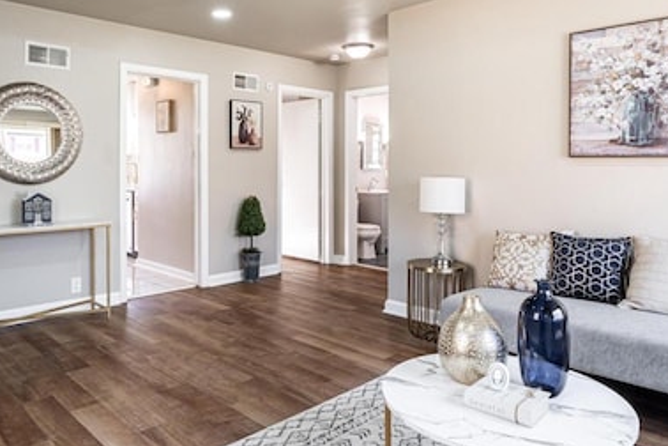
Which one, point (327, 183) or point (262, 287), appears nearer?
point (262, 287)

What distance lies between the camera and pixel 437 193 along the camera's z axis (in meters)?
3.89

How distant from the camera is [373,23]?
190 inches

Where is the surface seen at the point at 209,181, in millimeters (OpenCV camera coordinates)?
(-1345, -455, 5504)

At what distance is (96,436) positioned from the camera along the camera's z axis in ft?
8.25

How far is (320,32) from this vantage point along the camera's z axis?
200 inches

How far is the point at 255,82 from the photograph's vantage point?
19.2 ft

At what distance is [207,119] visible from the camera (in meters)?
5.40

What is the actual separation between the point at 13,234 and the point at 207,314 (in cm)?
169

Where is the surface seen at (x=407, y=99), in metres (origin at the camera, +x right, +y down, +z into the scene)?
(0.60, -1.04, 4.39)

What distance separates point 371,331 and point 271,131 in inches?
112

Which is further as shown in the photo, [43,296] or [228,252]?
[228,252]

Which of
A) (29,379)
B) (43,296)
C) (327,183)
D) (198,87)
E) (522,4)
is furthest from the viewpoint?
(327,183)

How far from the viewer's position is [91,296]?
15.3 ft

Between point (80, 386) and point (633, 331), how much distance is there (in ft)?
9.87

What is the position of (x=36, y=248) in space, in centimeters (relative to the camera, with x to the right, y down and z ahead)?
(-254, 21, 431)

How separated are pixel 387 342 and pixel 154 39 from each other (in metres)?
3.55

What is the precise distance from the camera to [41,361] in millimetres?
3412

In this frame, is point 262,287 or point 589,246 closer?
point 589,246

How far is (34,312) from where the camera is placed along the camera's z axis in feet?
14.1

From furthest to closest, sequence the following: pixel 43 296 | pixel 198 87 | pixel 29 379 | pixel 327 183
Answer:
1. pixel 327 183
2. pixel 198 87
3. pixel 43 296
4. pixel 29 379

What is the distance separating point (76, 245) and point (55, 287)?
398 mm

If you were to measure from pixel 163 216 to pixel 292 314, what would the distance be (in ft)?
7.88
